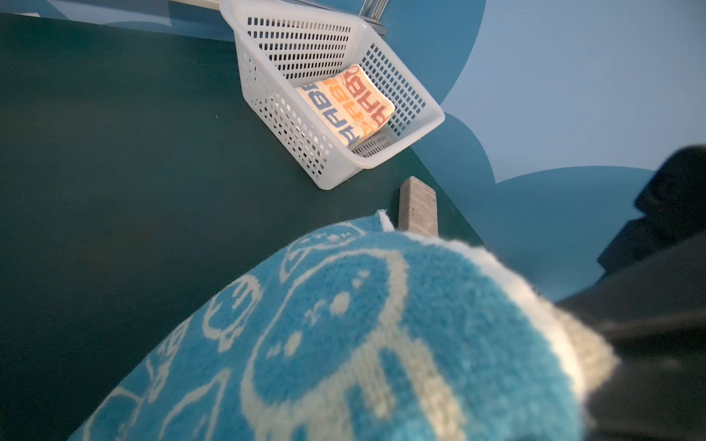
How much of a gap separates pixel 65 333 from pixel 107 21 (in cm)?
35.3

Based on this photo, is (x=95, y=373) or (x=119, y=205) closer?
(x=95, y=373)

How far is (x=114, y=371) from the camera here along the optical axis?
18.6 cm

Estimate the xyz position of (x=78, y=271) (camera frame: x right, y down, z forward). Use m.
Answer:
(-0.219, 0.022, 0.200)

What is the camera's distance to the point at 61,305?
0.613 feet

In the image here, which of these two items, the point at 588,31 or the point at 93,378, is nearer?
the point at 93,378

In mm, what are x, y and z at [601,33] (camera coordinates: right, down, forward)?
(406, -312, 397)

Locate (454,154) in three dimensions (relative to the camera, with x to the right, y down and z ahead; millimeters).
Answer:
(257, -195, 596)

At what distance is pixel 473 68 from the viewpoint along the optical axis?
514 mm

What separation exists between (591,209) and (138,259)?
0.723 metres

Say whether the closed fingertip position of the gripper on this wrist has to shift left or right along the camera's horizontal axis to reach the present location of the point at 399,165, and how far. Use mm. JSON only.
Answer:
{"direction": "right", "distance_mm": 111}

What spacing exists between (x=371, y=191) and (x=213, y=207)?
256 millimetres

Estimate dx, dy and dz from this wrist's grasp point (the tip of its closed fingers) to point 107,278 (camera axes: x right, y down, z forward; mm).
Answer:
(-202, -22, 113)

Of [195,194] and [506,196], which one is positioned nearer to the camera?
[195,194]

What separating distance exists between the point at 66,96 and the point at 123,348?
0.249 metres

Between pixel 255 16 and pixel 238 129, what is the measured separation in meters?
0.131

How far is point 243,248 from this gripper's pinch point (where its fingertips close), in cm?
22.1

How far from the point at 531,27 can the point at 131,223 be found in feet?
2.181

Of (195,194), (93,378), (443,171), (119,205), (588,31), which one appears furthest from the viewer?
(443,171)

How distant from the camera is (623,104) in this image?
0.412 metres

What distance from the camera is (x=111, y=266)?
212 mm

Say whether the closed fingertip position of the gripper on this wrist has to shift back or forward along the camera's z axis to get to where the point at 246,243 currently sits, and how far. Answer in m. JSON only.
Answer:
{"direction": "forward", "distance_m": 0.187}

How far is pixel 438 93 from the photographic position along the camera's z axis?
0.570m

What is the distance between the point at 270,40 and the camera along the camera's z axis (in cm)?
35.2

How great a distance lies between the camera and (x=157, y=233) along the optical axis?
0.239m

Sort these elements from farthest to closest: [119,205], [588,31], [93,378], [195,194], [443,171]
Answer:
[443,171] → [588,31] → [195,194] → [119,205] → [93,378]

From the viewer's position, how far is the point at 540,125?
485 mm
